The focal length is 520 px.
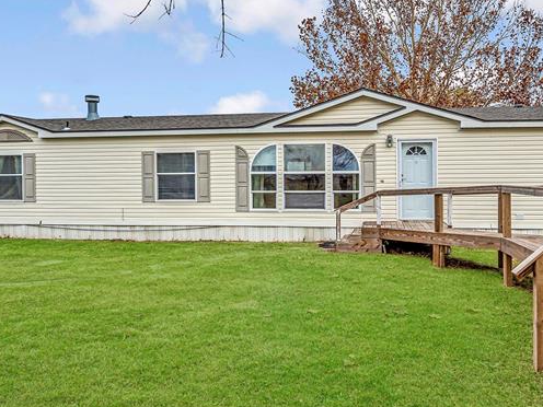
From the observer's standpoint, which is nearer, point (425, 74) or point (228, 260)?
point (228, 260)

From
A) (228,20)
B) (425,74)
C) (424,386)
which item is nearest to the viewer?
(228,20)

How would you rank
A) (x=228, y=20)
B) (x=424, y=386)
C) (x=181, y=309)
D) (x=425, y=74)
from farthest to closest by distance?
(x=425, y=74)
(x=181, y=309)
(x=424, y=386)
(x=228, y=20)

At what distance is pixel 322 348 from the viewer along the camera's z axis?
443 centimetres

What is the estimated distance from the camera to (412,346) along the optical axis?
173 inches

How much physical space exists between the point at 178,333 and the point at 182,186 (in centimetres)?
859

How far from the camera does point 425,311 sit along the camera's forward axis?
18.2ft

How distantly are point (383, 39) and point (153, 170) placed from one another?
11591 millimetres

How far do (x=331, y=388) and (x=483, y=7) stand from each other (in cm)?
1962

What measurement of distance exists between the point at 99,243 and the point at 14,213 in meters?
2.94

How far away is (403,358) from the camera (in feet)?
13.5

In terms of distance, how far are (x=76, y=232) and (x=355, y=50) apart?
13107 millimetres

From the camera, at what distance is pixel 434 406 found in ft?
10.6

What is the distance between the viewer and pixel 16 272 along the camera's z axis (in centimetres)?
884

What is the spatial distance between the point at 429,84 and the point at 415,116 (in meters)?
8.98

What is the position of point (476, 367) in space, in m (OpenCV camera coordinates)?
(1.56, 1.23, 3.88)

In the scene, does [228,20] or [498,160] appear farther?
[498,160]

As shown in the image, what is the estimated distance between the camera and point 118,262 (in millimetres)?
9838

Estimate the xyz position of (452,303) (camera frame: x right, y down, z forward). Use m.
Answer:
(2.09, 1.14, 5.87)

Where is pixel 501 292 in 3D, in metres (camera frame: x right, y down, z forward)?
(2.94, 1.13, 6.46)

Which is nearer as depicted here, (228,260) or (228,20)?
(228,20)

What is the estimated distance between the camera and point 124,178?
1372cm

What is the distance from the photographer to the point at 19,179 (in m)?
14.4
